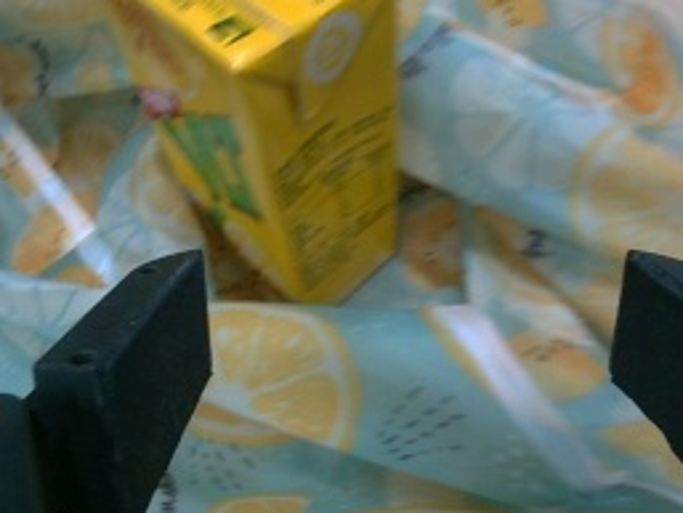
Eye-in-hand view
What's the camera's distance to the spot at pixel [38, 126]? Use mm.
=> 227
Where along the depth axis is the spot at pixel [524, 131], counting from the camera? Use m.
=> 0.17
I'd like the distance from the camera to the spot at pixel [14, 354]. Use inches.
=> 7
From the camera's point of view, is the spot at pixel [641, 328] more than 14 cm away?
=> nope
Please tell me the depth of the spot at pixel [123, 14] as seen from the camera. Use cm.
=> 13
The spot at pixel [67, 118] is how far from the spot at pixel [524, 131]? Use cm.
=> 18
